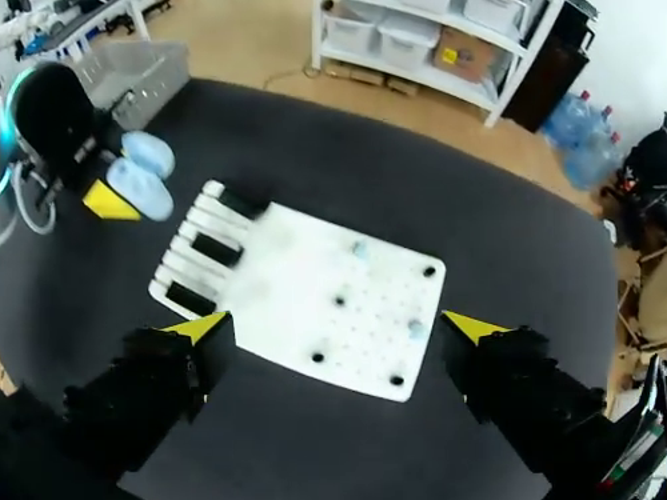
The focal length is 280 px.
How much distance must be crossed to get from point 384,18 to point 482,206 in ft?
4.858

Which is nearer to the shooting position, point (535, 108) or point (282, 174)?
point (282, 174)

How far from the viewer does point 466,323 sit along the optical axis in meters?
0.093

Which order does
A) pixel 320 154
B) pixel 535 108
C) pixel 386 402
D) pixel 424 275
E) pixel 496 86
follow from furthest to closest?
pixel 496 86, pixel 535 108, pixel 320 154, pixel 424 275, pixel 386 402

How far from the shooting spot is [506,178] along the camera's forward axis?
35.5 cm

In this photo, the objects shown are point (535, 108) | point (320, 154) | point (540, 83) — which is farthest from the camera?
point (535, 108)

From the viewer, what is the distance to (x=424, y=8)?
0.909 metres

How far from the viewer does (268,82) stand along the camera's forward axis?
1.461m

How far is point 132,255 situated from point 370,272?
284mm

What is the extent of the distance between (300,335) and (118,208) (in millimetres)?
195

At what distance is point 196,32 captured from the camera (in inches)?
67.67

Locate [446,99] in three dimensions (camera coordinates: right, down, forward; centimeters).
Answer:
(69.9, -92.2, 146.8)

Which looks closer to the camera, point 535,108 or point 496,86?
point 535,108

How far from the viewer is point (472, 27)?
913mm

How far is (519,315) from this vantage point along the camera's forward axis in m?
0.286

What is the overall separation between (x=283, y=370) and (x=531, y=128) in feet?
6.571

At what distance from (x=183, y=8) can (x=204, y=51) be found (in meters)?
1.449

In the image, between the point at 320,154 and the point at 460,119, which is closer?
the point at 320,154

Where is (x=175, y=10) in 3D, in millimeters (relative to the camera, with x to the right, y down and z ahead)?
(-1912, -2688, 1967)

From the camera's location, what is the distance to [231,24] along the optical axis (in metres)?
1.755

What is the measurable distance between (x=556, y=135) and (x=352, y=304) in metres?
1.994

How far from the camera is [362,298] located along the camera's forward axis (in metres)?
0.282

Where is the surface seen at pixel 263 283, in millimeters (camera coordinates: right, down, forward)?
(-71, 35, 281)
